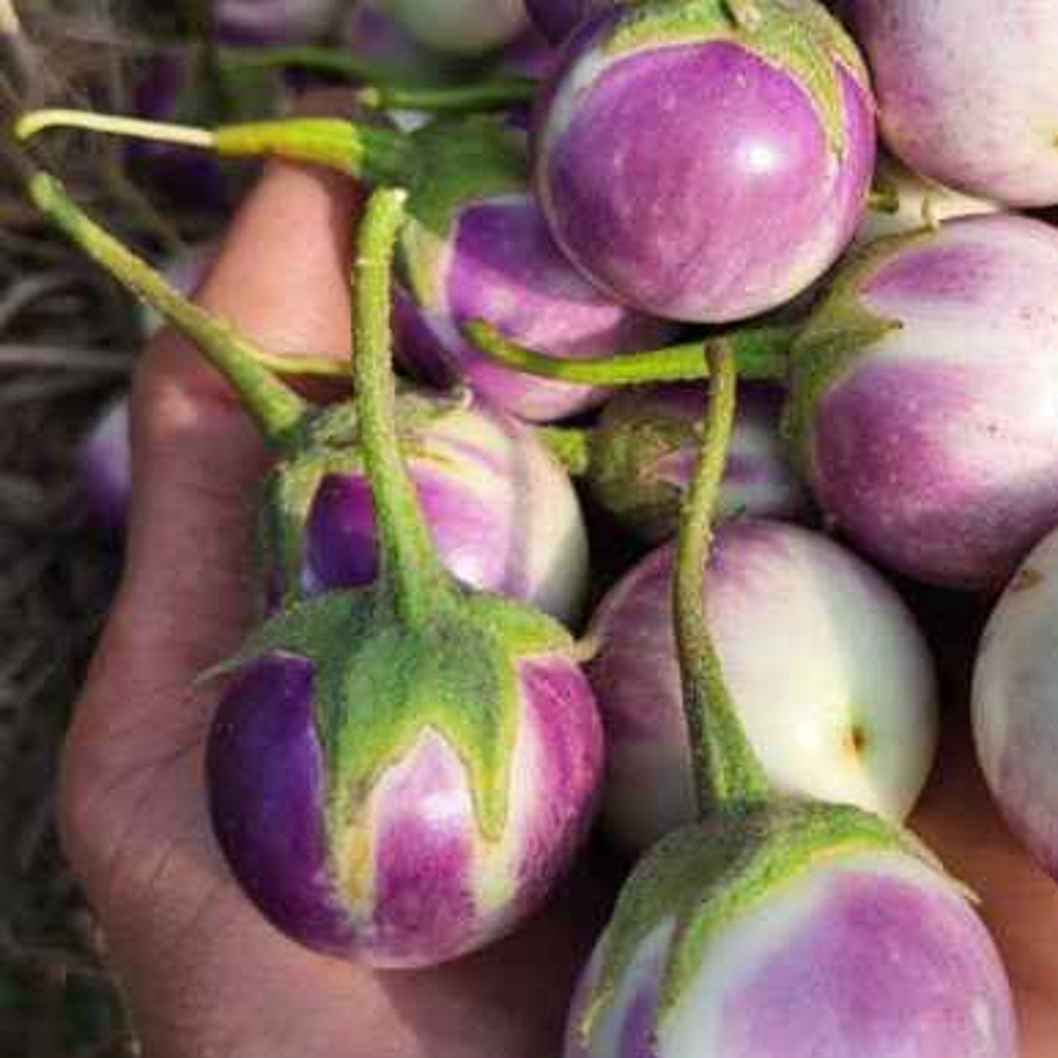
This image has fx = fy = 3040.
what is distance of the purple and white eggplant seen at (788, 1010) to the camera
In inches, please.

10.1 inches

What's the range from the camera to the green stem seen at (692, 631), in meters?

0.275 meters

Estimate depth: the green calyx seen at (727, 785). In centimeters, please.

27.1 centimeters

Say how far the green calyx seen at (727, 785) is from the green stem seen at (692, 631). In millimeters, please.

14 millimeters

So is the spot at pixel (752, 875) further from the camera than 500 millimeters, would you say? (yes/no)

no

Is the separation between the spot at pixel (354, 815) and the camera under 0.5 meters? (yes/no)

yes

